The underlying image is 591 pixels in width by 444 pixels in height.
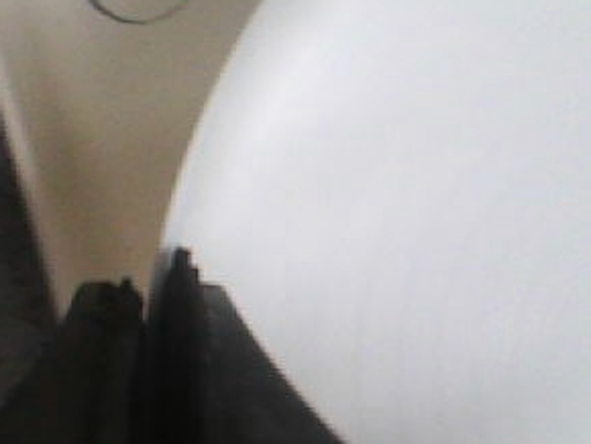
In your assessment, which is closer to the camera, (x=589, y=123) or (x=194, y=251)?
(x=194, y=251)

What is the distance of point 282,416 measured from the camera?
9.0 centimetres

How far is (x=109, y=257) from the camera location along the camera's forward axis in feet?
0.670

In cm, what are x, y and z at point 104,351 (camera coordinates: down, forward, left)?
(1.3, 10.3, 2.0)

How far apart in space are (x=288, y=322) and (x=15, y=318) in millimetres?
60

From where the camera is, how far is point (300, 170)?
16.6 centimetres

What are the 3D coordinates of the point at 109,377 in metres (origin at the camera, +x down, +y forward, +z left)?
(0.015, 0.097, 0.018)

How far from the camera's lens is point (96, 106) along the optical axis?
208 millimetres

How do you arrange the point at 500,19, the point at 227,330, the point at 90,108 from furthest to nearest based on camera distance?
the point at 90,108 → the point at 500,19 → the point at 227,330

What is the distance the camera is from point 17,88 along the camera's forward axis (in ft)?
0.650

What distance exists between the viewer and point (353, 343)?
17.3cm

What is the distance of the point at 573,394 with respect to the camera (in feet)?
0.628

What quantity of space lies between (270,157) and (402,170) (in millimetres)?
25

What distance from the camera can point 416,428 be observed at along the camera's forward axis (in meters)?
0.180

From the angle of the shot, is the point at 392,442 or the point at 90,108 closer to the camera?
the point at 392,442

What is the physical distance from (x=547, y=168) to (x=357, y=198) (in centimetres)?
3.7

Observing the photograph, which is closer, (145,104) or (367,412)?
(367,412)

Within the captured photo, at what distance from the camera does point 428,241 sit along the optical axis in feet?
0.582

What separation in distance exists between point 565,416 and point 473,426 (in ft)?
0.060

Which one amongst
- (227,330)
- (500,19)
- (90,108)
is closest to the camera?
(227,330)

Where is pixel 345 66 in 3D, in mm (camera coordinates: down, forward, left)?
(-26, 168, -8)

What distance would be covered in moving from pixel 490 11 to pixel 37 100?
9.1 cm

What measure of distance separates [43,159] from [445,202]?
8.0cm
